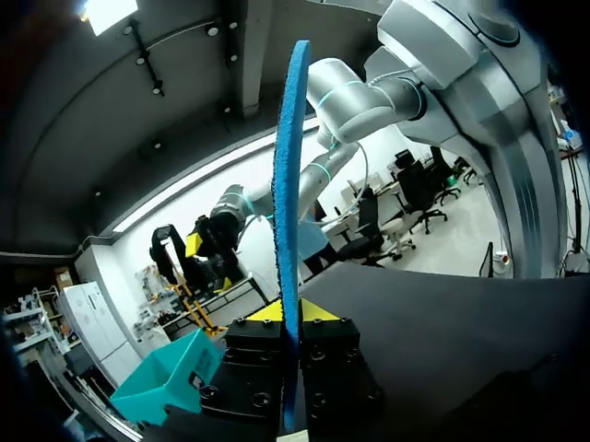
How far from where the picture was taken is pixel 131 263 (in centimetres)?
261.2

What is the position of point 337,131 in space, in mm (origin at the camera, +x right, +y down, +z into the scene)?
(83, -176, 327)

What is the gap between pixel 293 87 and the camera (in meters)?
0.064

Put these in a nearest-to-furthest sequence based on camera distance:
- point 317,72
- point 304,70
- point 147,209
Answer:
point 304,70 < point 317,72 < point 147,209

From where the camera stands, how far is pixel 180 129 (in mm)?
2490

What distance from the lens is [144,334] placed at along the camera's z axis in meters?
2.032

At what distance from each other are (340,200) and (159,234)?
9.599 ft

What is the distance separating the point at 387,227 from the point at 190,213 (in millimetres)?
3002

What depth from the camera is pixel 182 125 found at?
8.012 feet

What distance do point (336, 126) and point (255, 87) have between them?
8.692ft

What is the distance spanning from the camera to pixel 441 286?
0.330 metres

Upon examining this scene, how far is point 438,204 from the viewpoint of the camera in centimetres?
287.2

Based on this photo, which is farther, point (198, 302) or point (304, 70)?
point (198, 302)

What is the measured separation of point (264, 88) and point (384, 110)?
10.580 ft

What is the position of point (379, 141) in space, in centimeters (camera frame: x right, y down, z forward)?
(194.6, -191.0, 380.7)

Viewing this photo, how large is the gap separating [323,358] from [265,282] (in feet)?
10.062

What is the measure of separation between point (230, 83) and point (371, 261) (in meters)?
3.175

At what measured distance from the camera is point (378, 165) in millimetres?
3719

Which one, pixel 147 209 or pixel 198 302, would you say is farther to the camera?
pixel 147 209

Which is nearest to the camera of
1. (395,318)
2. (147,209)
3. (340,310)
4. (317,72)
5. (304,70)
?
(304,70)

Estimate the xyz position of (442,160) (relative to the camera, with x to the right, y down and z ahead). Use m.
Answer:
(2.738, -1.199, 2.666)

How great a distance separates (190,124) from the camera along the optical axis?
2.548 m

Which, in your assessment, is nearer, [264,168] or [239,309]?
[239,309]
